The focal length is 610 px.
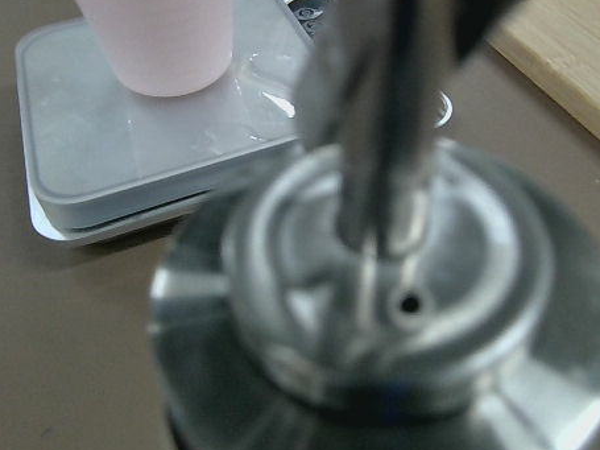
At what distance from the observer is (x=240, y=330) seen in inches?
4.21

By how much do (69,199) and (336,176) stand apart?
0.589 feet

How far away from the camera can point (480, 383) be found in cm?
9.9

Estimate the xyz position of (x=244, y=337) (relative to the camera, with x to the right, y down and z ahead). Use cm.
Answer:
(-0.9, 1.9, 10.6)

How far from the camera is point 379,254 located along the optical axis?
10.4 cm

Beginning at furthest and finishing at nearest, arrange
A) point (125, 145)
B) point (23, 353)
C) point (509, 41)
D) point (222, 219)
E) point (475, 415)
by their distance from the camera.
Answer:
1. point (509, 41)
2. point (125, 145)
3. point (23, 353)
4. point (222, 219)
5. point (475, 415)

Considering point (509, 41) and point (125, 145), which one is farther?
point (509, 41)

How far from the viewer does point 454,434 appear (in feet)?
0.33

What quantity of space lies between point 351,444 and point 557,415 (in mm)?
35

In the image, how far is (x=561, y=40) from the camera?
340 millimetres

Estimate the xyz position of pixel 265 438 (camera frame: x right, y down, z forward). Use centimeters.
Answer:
(-0.6, 3.5, 10.0)

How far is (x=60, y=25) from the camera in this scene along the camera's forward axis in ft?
1.12

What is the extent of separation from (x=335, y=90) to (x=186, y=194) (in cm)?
19.0

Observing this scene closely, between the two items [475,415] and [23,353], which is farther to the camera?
[23,353]

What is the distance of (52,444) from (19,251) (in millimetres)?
98

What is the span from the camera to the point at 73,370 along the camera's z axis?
248 mm

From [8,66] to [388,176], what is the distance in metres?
0.36

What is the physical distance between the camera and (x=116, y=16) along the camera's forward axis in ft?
0.82

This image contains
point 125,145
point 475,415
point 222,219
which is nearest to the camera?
point 475,415

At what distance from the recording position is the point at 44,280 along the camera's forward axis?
0.28 meters

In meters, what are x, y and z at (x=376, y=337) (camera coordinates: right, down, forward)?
(0.012, 0.018, 0.099)

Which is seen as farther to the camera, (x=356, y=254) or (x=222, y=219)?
(x=222, y=219)

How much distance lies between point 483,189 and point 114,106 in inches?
8.66
